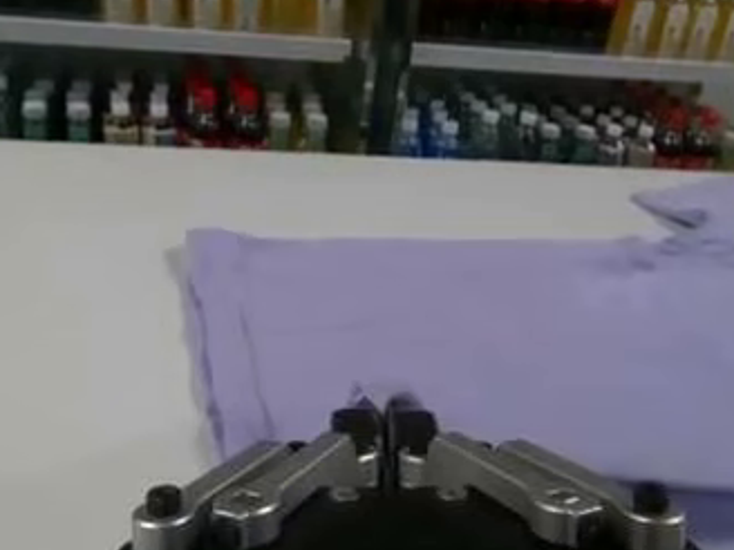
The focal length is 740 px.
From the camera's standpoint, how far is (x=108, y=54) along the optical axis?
1.430 meters

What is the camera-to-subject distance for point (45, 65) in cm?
138.9

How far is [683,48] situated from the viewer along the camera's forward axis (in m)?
1.476

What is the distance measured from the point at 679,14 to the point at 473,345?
1329 mm

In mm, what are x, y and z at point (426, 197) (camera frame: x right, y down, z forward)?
(41, -54, 512)

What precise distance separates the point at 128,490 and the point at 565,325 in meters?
0.235

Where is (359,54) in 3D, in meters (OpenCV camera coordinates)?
(-0.014, -0.382, 1.255)

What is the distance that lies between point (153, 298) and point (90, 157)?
0.604 feet

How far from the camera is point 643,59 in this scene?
1.432 meters

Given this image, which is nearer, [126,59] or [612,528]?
[612,528]

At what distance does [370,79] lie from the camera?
1239 mm

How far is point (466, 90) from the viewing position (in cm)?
160.0

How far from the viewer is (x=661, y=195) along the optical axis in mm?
570

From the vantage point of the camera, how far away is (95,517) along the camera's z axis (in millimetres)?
249

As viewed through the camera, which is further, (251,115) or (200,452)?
(251,115)

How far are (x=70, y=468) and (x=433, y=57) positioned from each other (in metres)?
1.176

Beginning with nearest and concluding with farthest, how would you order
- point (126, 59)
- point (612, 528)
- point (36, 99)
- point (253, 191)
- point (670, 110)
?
point (612, 528), point (253, 191), point (36, 99), point (126, 59), point (670, 110)
